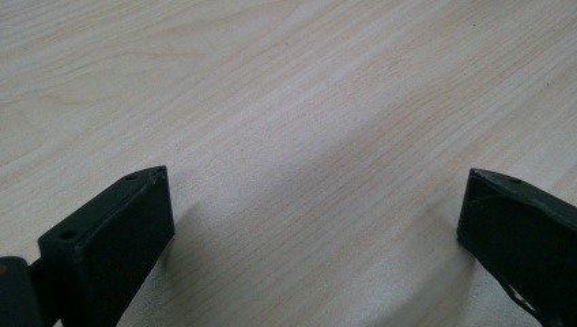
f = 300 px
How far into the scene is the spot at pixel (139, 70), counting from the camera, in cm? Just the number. 12.9
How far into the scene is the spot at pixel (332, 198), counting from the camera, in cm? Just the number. 10.3
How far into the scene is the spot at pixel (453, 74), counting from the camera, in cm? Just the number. 12.5
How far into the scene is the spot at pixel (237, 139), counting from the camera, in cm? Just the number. 11.3
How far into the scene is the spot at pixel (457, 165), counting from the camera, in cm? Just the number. 10.7
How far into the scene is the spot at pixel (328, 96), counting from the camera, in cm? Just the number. 12.1
